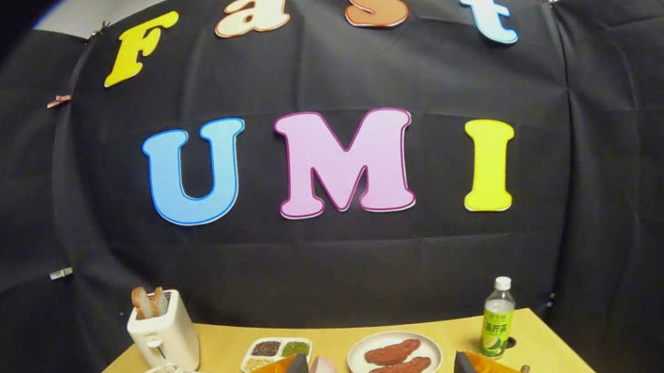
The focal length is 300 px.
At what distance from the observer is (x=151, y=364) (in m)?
0.435

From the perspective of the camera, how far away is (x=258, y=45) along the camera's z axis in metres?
0.760

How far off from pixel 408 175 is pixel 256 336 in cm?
63.1

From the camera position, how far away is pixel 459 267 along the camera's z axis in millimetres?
764

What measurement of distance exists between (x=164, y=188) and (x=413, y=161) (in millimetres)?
697

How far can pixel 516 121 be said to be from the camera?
2.528 ft

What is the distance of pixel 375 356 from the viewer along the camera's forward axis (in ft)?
1.703

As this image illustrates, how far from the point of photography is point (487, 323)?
45.3cm

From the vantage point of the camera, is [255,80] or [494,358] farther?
[255,80]

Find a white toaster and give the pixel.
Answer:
(164, 333)

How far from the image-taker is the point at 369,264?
2.496 feet

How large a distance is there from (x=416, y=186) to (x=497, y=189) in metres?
0.255

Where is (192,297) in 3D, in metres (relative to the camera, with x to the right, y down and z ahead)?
(-0.431, 0.347, 0.756)

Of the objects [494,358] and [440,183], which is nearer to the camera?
[494,358]

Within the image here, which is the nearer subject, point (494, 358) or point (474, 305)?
point (494, 358)

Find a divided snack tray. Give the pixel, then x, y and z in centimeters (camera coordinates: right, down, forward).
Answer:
(277, 351), at (-14.1, 41.5, 56.6)

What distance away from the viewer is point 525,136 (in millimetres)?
772

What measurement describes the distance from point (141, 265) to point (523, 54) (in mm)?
1456

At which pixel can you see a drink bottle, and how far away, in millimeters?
[496, 317], 438 millimeters

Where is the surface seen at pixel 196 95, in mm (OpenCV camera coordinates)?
(-398, -313, 757)
